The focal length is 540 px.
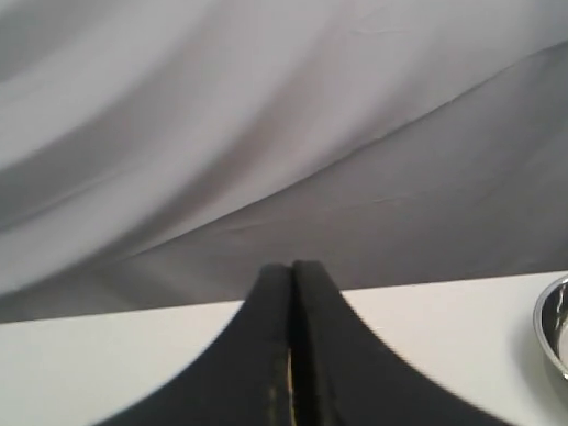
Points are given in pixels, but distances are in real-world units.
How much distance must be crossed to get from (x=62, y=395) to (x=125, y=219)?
23.01 inches

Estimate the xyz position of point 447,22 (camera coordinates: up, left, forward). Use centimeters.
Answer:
(35.3, -30.3, 98.6)

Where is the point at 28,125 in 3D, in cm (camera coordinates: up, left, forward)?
(16.8, 49.2, 104.2)

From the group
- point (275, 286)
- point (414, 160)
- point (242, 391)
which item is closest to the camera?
point (242, 391)

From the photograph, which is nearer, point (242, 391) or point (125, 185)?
point (242, 391)

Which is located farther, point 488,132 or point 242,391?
point 488,132

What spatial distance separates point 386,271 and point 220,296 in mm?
400

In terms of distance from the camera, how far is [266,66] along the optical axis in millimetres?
1008

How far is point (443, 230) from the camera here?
1245mm

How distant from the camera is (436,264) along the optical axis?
50.57 inches

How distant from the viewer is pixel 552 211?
1238mm

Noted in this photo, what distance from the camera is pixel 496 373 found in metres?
0.571

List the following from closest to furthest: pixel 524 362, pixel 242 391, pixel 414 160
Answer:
pixel 242 391
pixel 524 362
pixel 414 160

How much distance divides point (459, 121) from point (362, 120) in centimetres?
21.3

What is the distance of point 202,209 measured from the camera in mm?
1194

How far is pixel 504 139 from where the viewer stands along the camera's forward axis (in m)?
1.152

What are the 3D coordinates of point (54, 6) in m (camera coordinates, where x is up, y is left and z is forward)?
(0.368, 0.407, 0.950)

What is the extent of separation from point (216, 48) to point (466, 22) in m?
0.466

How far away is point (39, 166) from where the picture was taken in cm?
108.7

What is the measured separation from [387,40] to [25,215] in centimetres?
83.4

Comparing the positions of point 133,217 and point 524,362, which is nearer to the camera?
point 524,362

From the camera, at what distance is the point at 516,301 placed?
2.168ft

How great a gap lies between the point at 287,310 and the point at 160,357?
23.33 inches
